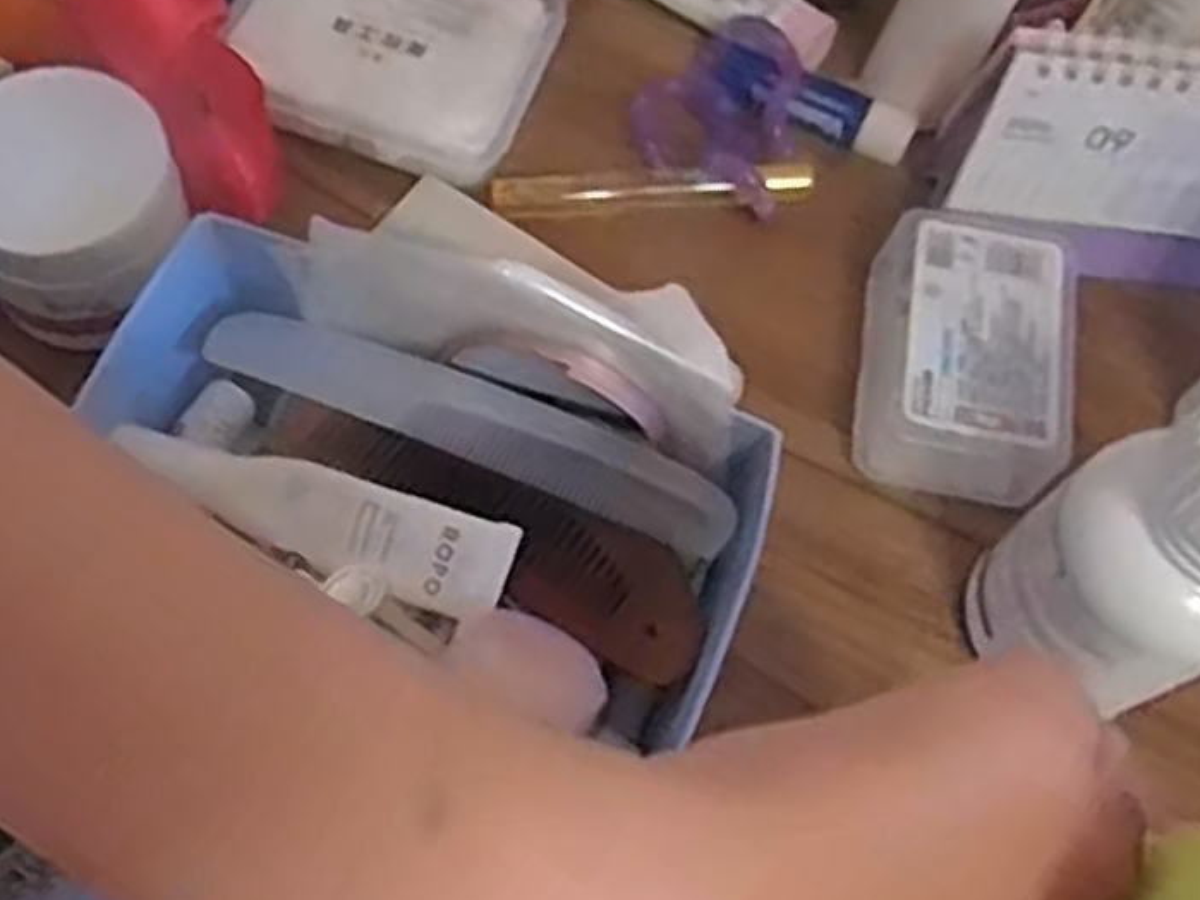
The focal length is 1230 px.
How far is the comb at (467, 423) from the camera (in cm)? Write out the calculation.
Edges: (223, 317), (734, 531)
Real size ≈ 16.3 cm
Size in the image = √((734 − 223)² + (531 − 317)²) = 554 px
Depth = focal length × real size ÷ size in the image = 1230 × 16.3 ÷ 554 = 36.2 cm
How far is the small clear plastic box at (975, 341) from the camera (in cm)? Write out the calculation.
Edges: (963, 215), (963, 502)
Real size ≈ 9.6 cm
Size in the image = 502 − 215 = 287 px
Depth = focal length × real size ÷ size in the image = 1230 × 9.6 ÷ 287 = 41.1 cm
